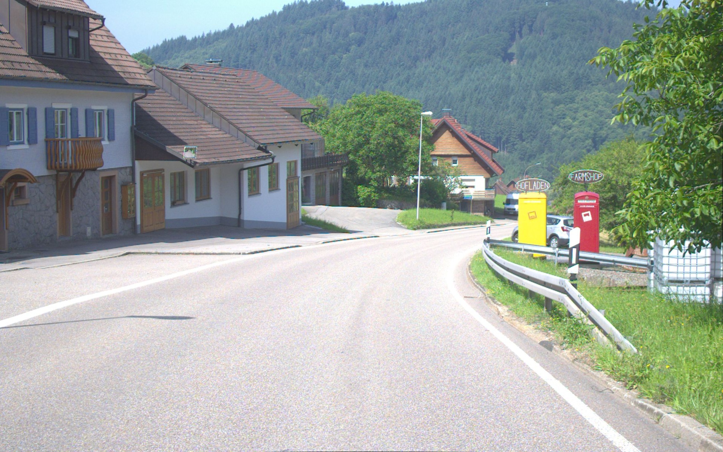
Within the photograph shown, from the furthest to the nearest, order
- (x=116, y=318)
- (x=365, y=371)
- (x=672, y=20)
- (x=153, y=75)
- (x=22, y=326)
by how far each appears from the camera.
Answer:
(x=153, y=75) > (x=116, y=318) > (x=22, y=326) > (x=672, y=20) > (x=365, y=371)

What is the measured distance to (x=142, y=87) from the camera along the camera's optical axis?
5095cm

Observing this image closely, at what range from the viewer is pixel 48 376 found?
36.6 ft

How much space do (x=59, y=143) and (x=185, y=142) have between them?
917cm

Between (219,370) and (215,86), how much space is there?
55.6 meters

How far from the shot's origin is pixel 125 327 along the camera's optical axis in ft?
51.7

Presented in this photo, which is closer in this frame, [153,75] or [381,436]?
[381,436]

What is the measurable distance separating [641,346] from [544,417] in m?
2.79

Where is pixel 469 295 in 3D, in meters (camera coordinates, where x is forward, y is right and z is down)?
(24.40, 2.08, 1.39)

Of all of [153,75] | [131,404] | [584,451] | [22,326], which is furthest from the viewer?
[153,75]

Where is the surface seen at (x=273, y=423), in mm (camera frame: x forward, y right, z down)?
(8880, -592, 1385)

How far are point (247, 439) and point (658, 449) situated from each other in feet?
8.70

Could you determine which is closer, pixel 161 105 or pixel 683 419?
pixel 683 419

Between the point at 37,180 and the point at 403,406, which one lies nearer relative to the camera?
the point at 403,406

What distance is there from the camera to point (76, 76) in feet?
146

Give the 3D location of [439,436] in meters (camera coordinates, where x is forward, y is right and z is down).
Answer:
(8.63, 0.54, 1.43)

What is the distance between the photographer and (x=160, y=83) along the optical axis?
173 feet

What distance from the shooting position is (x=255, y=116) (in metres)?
66.1

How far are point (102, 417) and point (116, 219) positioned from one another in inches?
1665

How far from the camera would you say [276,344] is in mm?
14202

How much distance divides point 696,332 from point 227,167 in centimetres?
5248

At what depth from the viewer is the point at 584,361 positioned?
507 inches

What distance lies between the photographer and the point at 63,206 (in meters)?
45.3
